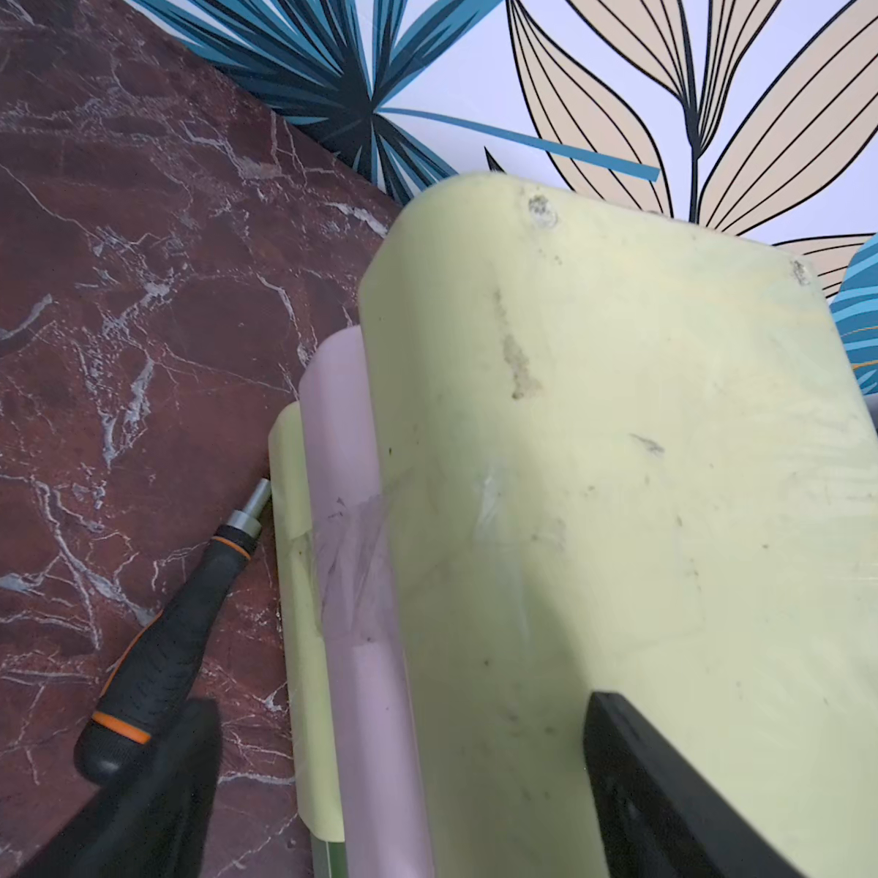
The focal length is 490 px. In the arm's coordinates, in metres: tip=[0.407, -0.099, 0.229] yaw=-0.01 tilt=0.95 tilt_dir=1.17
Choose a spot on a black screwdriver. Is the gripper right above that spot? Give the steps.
Black screwdriver: pixel (178, 637)
Spot straight below the gripper: (216, 673)
Gap right in the image ~ -0.024 m
Gap up in the image ~ 0.017 m
Image right, in the arm's axes = (cos(yaw), sin(yaw)) = (cos(-0.01), sin(-0.01)) = (1.000, -0.010)
Image up, in the arm's axes = (-sin(yaw), cos(yaw)) = (0.010, 1.000)
Move = gap right * image right + gap up * image up = -0.024 * (1.000, -0.010) + 0.017 * (0.010, 1.000) = (-0.024, 0.017) m
Goal = tip + move = (0.407, -0.099) + (-0.024, 0.017) = (0.383, -0.082) m
Length of the move = sqrt((-0.024)**2 + 0.017**2) = 0.029 m
Lined up (within 0.02 m)? 0.029 >= 0.02, so no
